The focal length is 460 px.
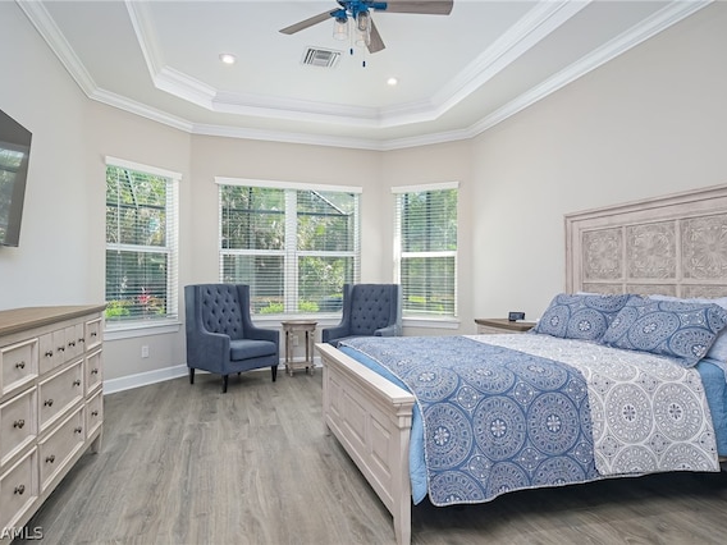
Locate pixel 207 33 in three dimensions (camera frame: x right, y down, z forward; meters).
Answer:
(-1.26, -1.93, 3.74)

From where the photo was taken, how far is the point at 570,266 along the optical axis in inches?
159

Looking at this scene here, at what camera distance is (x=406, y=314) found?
597 centimetres

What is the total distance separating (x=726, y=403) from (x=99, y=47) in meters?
4.77

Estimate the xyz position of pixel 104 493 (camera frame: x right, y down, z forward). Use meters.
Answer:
(-1.39, 1.18, 2.49)

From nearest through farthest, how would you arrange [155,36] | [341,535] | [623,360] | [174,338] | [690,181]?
[341,535], [623,360], [690,181], [155,36], [174,338]

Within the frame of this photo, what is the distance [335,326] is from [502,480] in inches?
147

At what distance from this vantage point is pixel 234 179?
218 inches

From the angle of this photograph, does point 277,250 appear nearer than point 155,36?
No

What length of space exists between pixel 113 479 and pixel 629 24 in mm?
4518

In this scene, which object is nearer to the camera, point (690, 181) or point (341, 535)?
point (341, 535)

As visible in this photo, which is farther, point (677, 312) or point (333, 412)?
point (333, 412)

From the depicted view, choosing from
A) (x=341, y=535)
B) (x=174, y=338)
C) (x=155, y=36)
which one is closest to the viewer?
(x=341, y=535)

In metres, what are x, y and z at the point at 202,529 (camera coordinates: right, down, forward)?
(-0.74, 1.18, 2.14)

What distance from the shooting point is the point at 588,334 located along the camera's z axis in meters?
3.15

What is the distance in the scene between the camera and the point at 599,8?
3139mm

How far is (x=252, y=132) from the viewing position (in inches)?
221

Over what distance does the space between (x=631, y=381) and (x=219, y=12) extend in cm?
364

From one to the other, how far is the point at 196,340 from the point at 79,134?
7.14ft

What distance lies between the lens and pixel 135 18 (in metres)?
3.31

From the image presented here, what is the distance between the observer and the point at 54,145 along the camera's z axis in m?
3.59

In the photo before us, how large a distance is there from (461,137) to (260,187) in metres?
2.53

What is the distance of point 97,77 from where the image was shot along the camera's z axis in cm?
411
